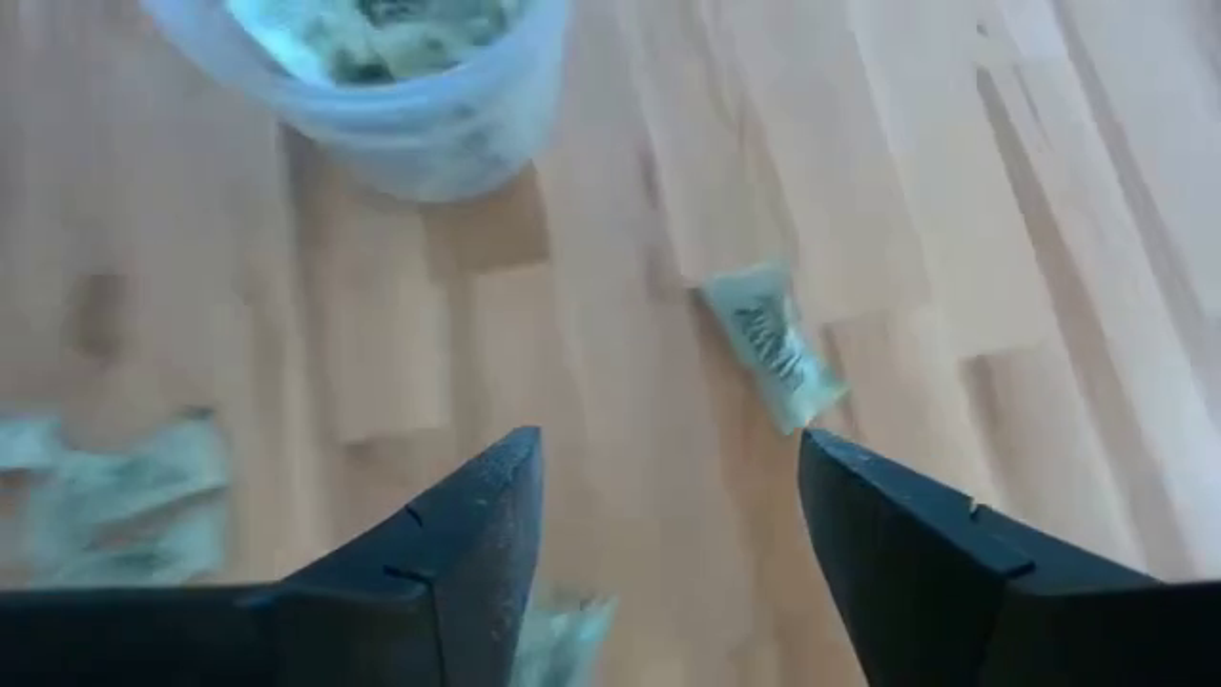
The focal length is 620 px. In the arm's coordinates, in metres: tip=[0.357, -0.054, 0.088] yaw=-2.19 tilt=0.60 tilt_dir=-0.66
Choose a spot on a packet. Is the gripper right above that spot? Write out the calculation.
Packet: at (748, 296)
Going straight down, the gripper lands at: (645, 472)
Offset right in the image ~ 0.037 m
Offset up in the image ~ 0.061 m
Image right, in the arm's axes = (cos(yaw), sin(yaw)) = (cos(-2.19), sin(-2.19)) = (-0.580, -0.814)
Image up, in the arm's axes = (-sin(yaw), cos(yaw)) = (0.814, -0.580)
Move = offset right * image right + offset up * image up = 0.037 * (-0.580, -0.814) + 0.061 * (0.814, -0.580) = (0.028, -0.065) m
Goal = tip + move = (0.357, -0.054) + (0.028, -0.065) = (0.385, -0.119) m
Distance to move = sqrt(0.028**2 + (-0.065)**2) = 0.071 m
Lined up (within 0.02 m)? 0.071 >= 0.02, so no
